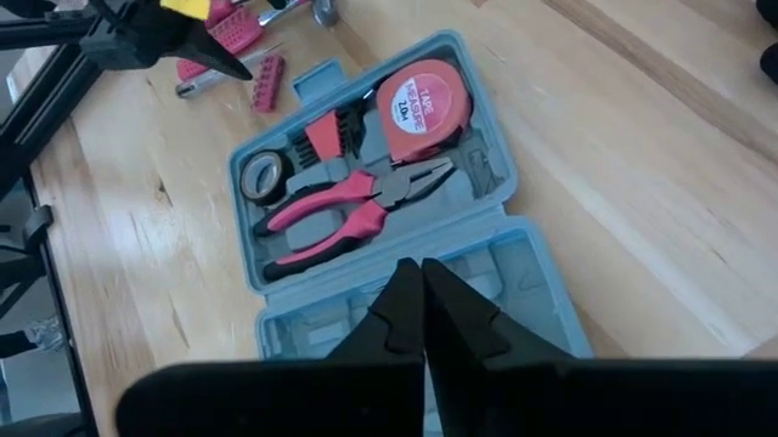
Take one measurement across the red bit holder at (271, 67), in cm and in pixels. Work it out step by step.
Physical span ≈ 5.1 cm
Edges: (260, 111), (275, 55)
Span in the image = √((275 − 260)² + (111 − 55)²) = 58 px
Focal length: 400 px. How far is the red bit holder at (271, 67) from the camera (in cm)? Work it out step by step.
Depth = focal length × physical span ÷ span in the image = 400 × 5.1 ÷ 58 = 35.2 cm
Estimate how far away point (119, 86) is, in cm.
45.3
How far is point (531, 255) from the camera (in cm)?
21.8
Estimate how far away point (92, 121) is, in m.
0.466
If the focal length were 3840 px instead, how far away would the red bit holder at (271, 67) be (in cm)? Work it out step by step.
Depth = focal length × physical span ÷ span in the image = 3840 × 5.1 ÷ 58 = 337.7 cm
